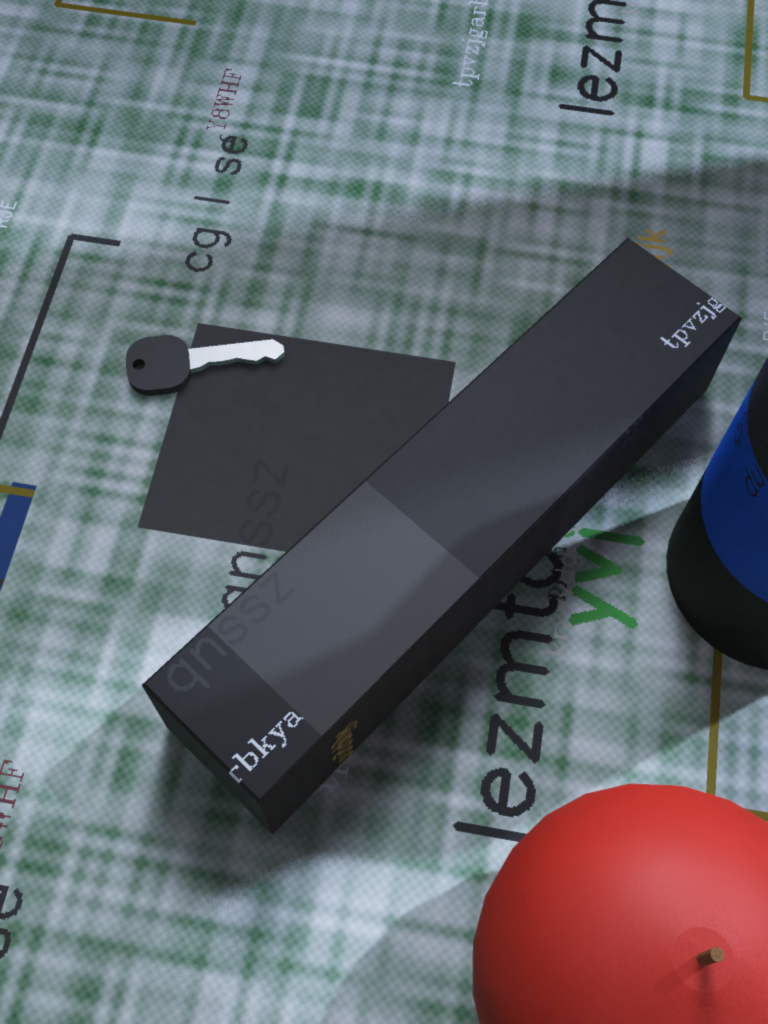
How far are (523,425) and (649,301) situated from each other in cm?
5.6

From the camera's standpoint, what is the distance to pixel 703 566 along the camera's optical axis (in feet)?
1.00

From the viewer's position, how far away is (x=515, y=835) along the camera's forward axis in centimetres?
30.3

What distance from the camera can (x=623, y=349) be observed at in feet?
1.06

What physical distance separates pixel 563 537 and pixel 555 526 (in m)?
0.02

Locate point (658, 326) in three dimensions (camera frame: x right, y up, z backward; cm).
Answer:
(7.7, 5.2, -32.5)

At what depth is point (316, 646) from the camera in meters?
0.28

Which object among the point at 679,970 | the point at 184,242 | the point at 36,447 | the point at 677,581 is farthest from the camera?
the point at 184,242

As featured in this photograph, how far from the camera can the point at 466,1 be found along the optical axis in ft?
1.44

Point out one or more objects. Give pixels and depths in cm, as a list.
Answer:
- box (439, 534): 29.7 cm

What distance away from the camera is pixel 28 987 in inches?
11.25

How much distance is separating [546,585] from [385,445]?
0.07 m

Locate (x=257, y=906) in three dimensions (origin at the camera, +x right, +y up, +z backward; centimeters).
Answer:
(-3.2, -10.0, -29.5)

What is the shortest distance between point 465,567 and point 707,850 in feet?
0.30

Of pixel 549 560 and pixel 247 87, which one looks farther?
pixel 247 87

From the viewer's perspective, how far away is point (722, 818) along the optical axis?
0.24m

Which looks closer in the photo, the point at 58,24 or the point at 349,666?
the point at 349,666

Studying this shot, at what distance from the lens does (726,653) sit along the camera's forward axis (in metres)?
0.32
